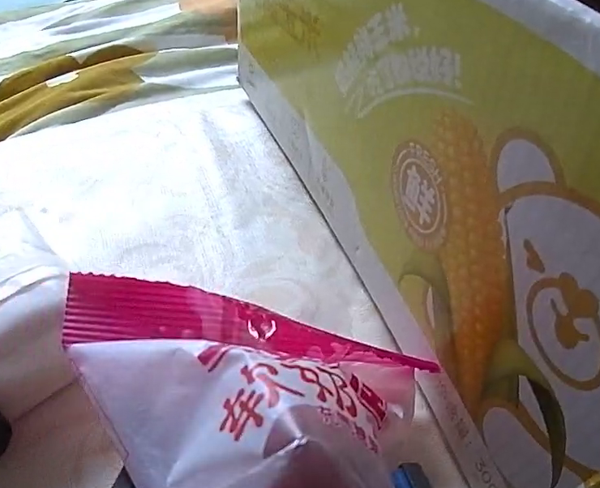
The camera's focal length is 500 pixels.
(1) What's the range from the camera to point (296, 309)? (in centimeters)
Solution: 17.8 centimeters.
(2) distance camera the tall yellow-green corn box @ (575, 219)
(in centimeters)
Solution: 8.3 centimeters.
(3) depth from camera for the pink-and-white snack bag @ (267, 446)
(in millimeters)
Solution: 80 millimeters.
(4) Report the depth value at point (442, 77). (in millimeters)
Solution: 112 millimeters.
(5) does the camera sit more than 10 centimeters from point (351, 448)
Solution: No.
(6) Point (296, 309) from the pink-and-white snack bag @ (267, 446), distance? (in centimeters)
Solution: 9.9 centimeters.
